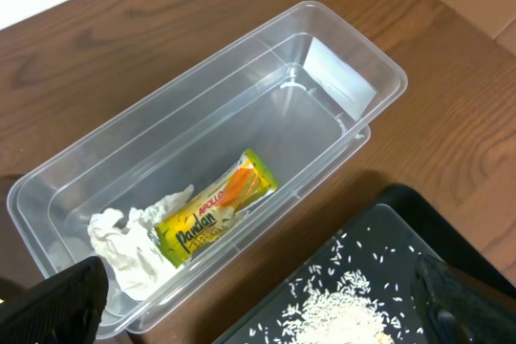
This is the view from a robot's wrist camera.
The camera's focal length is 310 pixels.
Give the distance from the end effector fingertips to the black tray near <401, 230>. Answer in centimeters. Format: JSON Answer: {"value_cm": 27}
